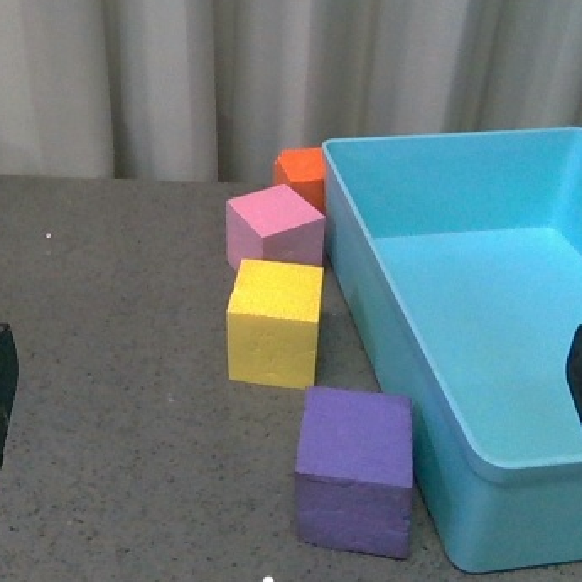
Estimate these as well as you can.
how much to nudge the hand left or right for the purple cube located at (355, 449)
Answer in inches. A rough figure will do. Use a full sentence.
The side offset from the fingertips to the purple cube located at (355, 449) works out to 2in to the right.
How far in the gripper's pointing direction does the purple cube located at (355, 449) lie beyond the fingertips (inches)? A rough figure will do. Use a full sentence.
Counting only the direction the gripper points, the purple cube located at (355, 449) is ahead of the jaw tips by 6in.
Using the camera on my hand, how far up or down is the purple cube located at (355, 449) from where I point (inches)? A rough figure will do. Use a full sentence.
In the eye-in-hand camera, the up/down gap between the gripper's aim and the purple cube located at (355, 449) is 9in down.
